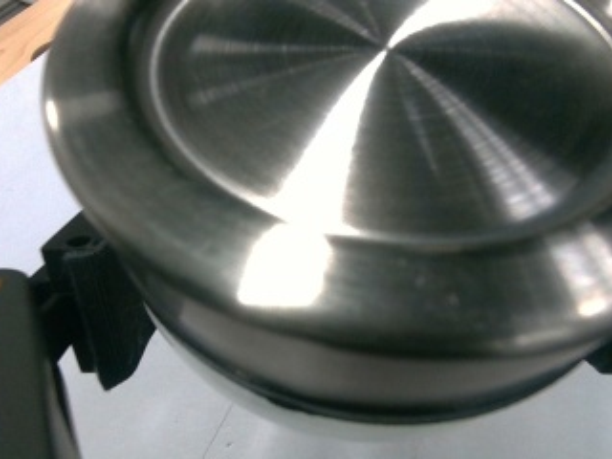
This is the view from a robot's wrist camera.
From the camera's point of view, which is nearer: the surface at (523,408) or the surface at (16,37)? Format: JSON
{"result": "surface at (523,408)"}
Camera distance of the surface at (67,245)? Measure in centimetres. Roughly is fine. Format: JSON
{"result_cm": 8}
Estimate the camera's range to the surface at (37,129). Measure in centimetres. Roughly is fine. Format: JSON
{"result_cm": 32}
